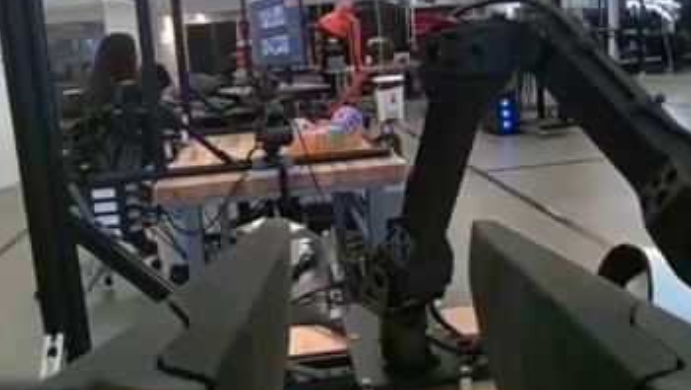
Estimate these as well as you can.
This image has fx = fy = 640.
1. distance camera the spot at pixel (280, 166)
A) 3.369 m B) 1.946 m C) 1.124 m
B)
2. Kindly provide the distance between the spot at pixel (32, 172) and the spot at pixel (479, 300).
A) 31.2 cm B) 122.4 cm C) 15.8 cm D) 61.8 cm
D)
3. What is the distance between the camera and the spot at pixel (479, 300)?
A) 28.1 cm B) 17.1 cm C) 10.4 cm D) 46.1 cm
C)
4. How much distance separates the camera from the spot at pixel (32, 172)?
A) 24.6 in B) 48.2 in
A)
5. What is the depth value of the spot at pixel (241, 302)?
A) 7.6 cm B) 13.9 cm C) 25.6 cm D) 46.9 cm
A)
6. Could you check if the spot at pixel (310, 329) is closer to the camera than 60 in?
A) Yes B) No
A)
